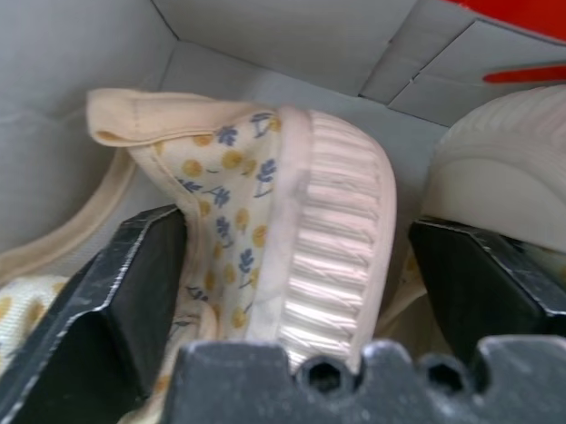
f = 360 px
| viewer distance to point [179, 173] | 9.0 centimeters |
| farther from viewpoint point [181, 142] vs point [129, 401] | Point [181, 142] |
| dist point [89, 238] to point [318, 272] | 7.2 centimeters |
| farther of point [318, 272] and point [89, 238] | Point [89, 238] |
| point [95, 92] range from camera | 8.8 centimeters |
